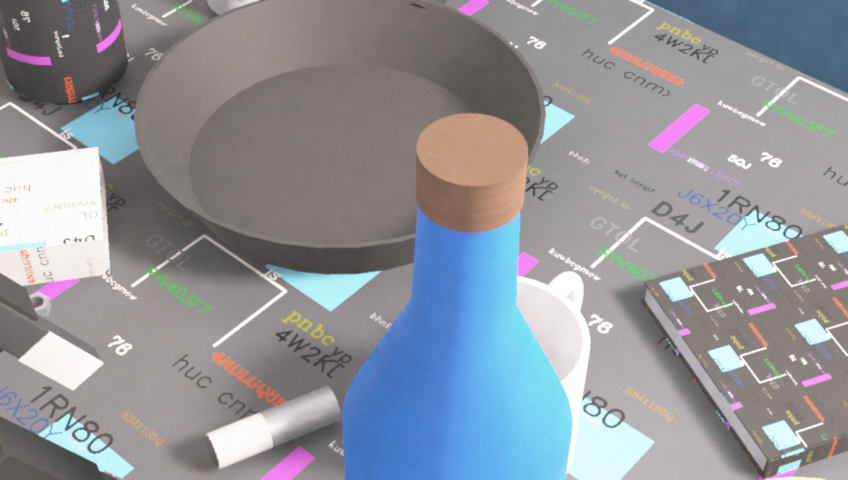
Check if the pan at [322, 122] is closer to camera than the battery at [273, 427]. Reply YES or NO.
NO
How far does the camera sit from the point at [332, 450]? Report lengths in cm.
65.2
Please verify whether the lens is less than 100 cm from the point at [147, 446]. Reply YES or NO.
YES
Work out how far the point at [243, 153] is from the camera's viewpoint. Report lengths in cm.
80.4
